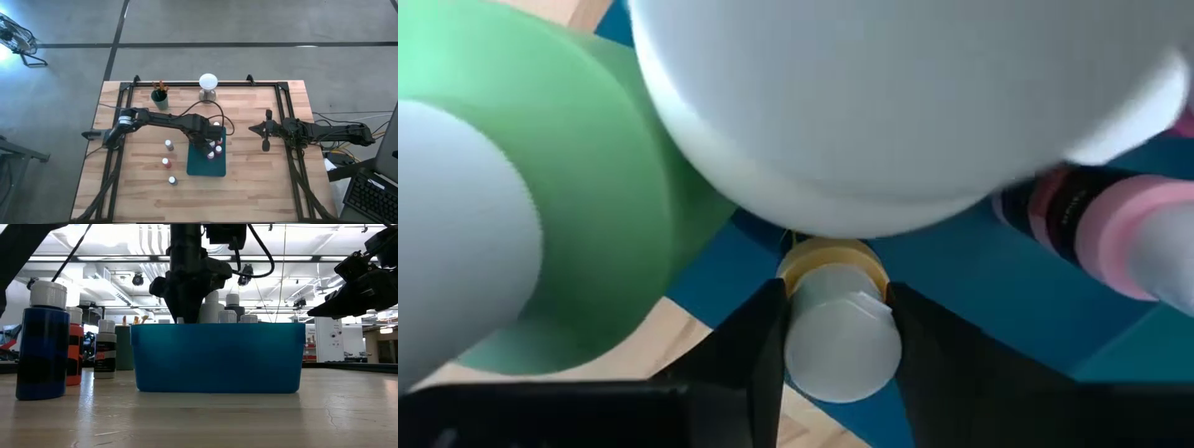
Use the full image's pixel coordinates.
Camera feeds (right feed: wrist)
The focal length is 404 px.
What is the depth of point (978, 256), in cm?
19.2
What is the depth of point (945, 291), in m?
0.20
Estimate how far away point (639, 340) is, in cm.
21.6
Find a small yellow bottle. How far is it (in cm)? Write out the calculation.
Location: (840, 326)
Opposite edges: (790, 323), (891, 315)
Span in pixels = √((891 - 790)² + (323 - 315)²) = 101 px
Actual span ≈ 2.3 cm
Distance = focal length × actual span / span in pixels = 404 × 2.3 / 101 = 9.2 cm
